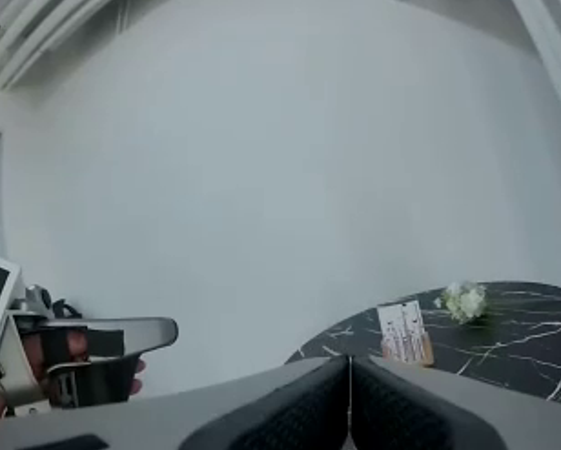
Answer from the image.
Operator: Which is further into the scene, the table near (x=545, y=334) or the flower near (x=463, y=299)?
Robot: The flower.
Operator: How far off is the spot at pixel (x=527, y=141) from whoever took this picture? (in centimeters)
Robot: 75.9 centimeters.
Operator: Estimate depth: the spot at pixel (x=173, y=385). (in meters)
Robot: 1.385 meters.
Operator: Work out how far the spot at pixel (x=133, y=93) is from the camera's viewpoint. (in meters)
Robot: 1.480 meters.
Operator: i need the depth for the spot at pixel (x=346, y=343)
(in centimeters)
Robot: 72.4 centimeters.
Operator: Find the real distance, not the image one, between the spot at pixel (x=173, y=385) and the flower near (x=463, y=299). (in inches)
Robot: 58.7 inches.
